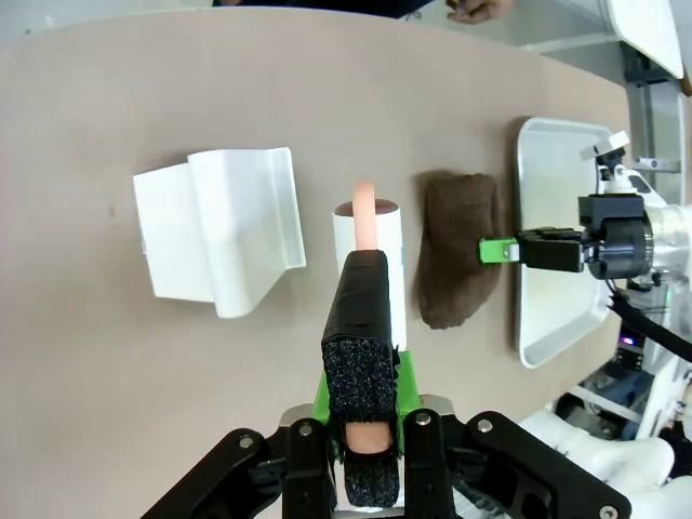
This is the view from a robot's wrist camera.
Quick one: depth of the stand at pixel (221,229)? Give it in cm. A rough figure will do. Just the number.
24
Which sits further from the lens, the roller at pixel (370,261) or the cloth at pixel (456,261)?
cloth
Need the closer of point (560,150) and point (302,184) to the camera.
point (302,184)
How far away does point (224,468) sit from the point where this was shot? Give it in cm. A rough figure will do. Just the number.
9
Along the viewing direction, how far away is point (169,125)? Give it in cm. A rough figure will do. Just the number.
28
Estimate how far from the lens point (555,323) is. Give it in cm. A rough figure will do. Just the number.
61
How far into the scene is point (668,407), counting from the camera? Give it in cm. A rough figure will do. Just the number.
177
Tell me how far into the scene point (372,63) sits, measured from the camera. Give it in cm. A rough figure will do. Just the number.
36
